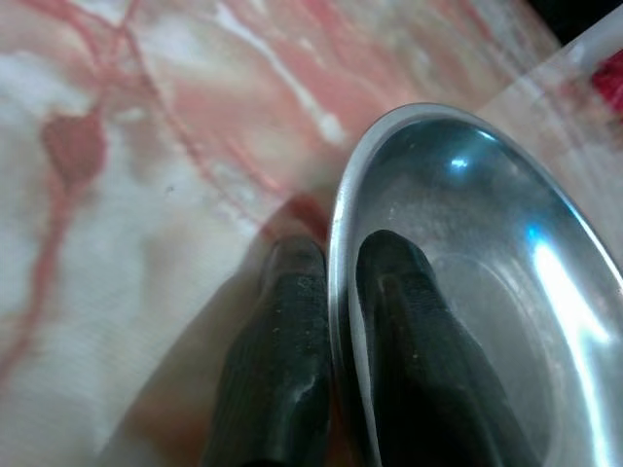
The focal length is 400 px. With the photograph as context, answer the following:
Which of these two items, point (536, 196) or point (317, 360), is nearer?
point (317, 360)

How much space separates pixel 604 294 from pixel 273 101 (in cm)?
18.2

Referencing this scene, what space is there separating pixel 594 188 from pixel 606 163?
12.6 cm

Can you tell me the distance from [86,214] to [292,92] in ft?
0.33

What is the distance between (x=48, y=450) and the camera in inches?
2.80

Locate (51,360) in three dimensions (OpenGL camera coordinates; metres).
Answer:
(-0.053, -0.025, -0.077)

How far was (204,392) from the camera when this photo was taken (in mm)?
91

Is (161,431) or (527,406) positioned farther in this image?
(527,406)

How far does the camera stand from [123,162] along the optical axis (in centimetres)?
10.5

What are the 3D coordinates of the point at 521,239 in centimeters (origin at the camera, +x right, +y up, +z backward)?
(10.0, -0.3, -19.2)

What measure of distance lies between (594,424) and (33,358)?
0.683 feet

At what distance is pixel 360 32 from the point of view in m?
0.23

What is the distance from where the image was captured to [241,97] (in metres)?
0.14

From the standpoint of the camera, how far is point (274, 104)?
15.5cm

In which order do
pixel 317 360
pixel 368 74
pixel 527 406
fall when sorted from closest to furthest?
pixel 317 360
pixel 527 406
pixel 368 74

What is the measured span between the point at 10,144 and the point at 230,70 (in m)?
0.08

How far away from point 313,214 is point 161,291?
0.06 meters

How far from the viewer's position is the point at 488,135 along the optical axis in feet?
0.55

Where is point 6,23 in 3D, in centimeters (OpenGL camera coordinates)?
(-8.2, 5.6, -10.4)

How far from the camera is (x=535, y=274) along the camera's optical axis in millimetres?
192

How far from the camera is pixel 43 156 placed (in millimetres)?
94

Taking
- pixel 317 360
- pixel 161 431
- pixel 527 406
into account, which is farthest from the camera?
pixel 527 406

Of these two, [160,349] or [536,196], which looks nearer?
[160,349]
